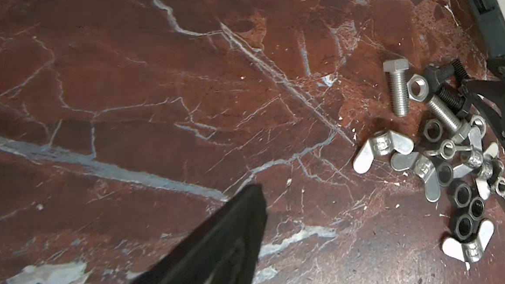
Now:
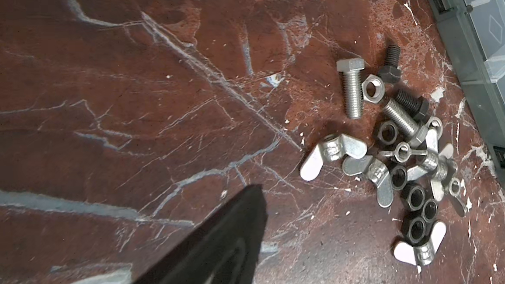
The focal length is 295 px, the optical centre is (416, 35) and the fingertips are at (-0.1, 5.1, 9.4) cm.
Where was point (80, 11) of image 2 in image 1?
[176, 23]
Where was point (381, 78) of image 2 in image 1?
[425, 77]
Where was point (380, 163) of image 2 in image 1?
[426, 159]
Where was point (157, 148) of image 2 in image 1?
[235, 139]
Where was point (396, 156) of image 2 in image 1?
[441, 153]
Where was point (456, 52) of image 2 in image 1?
[499, 51]
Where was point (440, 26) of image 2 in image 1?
[482, 26]
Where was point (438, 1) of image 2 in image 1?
[478, 1]
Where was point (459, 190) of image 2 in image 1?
out of view
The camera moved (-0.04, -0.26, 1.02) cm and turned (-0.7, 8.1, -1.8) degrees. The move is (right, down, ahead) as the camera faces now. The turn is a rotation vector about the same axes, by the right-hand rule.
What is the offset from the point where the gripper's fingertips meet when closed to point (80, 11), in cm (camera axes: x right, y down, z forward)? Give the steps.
Match in image 1: (176, 23)
Lens distortion: small
With the camera's turn undone = (176, 23) rotated by (0.7, -8.1, 1.8) degrees = (98, 8)
Disparity in x = 98 - 80 = 18 px
Pixels from centre = 98 - 416 = -318 px
Depth = (focal length * move right - pixels from centre * move ahead) / disparity = (295 * (-0.04) - (-318) * 1.02) / 18 = (-11.8 - (-324.36)) / 18 = 312.56 / 18 = 17.4 cm
Right of the camera ≈ -20.0 cm
Down from the camera ≈ -1.3 cm
Offset = (right, down, depth) - fingertips = (-20.0, -1.3, 17.4) - (-0.1, 5.1, 9.4) = (-19.9, -6.4, 8.0) cm
Would closing now pinch that exact spot? no
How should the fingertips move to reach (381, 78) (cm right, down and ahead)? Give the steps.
Match in image 1: (425, 77)
Lens distortion: small
With the camera's turn undone = (425, 77) rotated by (0.7, -8.1, 1.8) degrees = (382, 73)
Disparity in y = 73 - 78 = -5 px, too small to triangulate
Depth by eye ≈ 28.4 cm
Right of the camera ≈ -3.4 cm
Down from the camera ≈ 3.9 cm
Offset = (right, down, depth) - fingertips = (-3.4, 3.9, 28.4) - (-0.1, 5.1, 9.4) = (-3.3, -1.2, 19.0) cm
Would closing now pinch that exact spot? no
